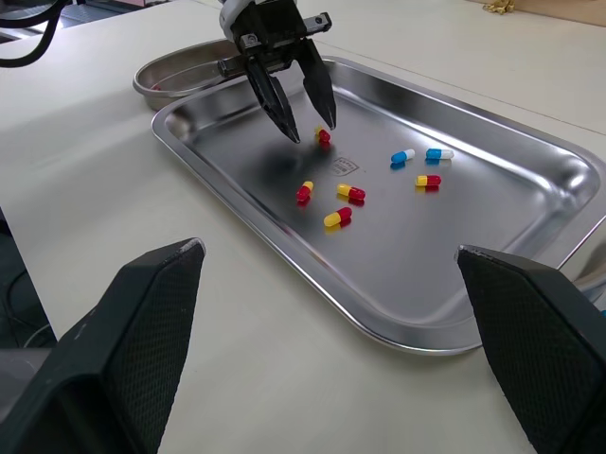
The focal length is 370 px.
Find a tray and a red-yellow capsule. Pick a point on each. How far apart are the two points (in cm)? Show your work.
Tray: at (521, 193), depth ≈ 24.7 cm
Red-yellow capsule: at (342, 215), depth ≈ 23.7 cm
Offset across the image ≈ 12.3 cm
Depth offset = 24.7 - 23.7 = 1.0 cm
Straight-line distance = √(offset across the image² + depth offset²) = √(12.3² + 1.0²) = 12.3 cm
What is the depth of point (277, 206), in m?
0.257
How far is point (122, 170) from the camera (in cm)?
30.5
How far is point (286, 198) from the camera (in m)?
0.262
